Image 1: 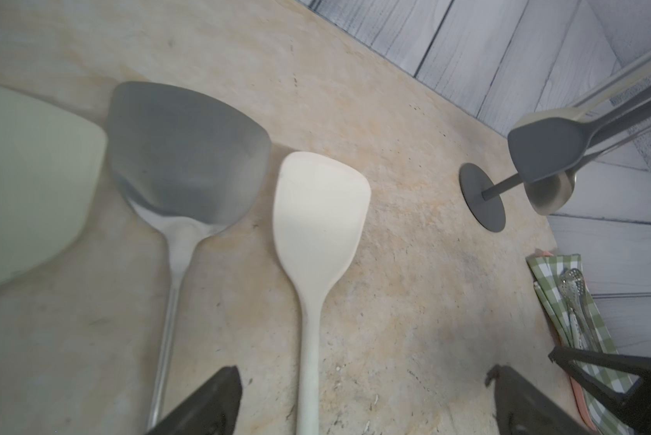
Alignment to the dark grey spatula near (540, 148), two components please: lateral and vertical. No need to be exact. 10 inches right; 0 inches up
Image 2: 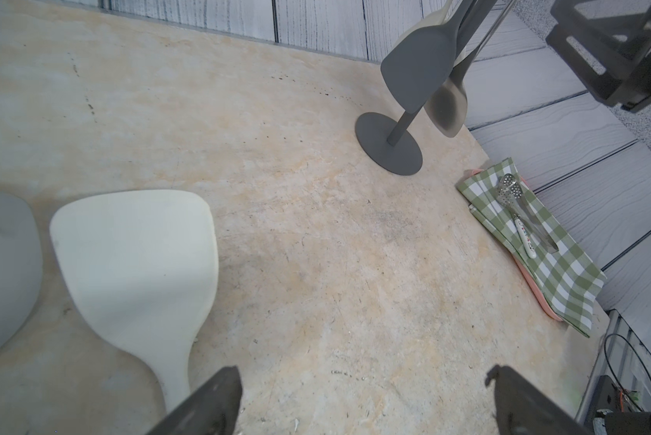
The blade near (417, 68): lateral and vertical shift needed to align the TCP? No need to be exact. 3 inches right; 4 inches up
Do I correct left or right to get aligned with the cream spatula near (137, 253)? Left
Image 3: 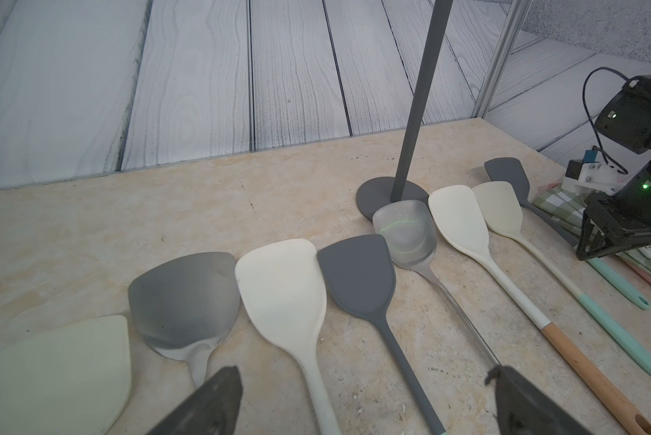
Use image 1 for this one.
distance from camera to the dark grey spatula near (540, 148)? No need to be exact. 15 inches
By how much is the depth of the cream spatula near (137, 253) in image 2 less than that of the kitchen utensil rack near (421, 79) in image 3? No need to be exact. 5 inches
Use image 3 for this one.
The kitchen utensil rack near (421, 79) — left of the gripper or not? No
